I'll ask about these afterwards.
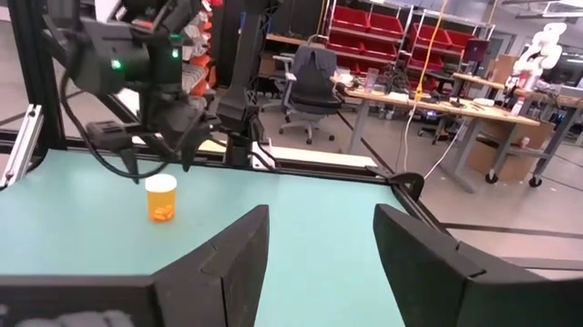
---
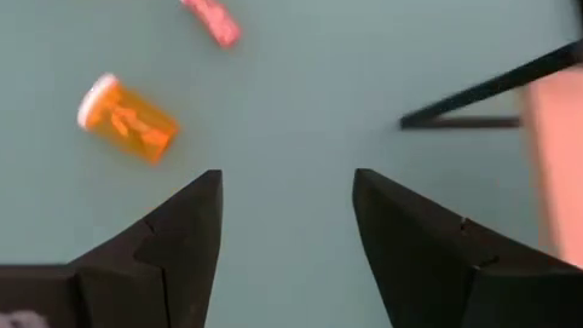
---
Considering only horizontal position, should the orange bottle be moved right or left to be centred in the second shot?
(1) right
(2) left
(1)

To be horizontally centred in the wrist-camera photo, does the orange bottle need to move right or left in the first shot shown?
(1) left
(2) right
(2)

